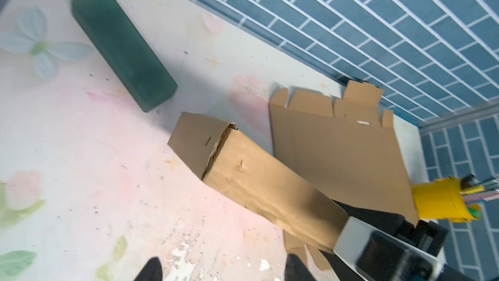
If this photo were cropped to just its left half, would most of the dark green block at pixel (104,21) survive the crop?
yes
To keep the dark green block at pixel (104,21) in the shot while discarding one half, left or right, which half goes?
right
